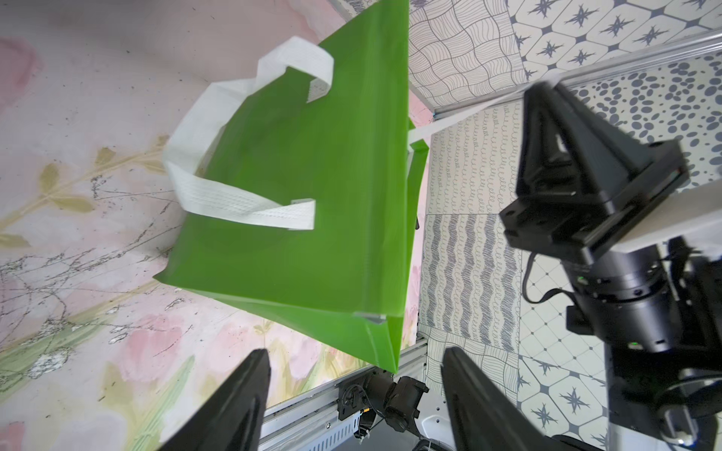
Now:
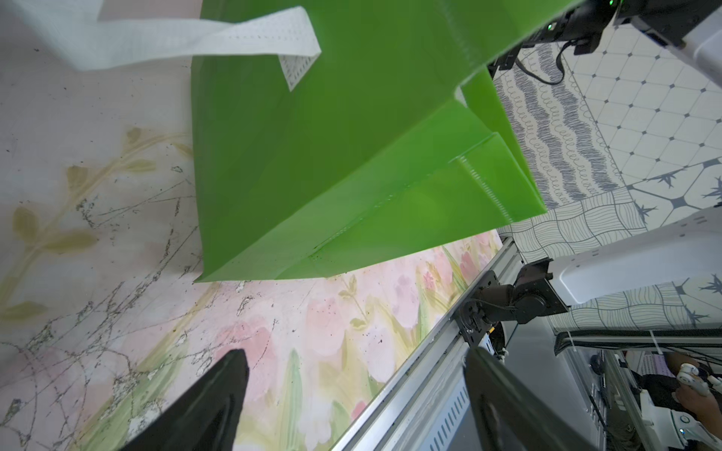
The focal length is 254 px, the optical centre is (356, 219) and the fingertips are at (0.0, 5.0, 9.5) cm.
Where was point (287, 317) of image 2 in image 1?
[202, 328]
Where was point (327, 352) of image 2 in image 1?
[218, 369]
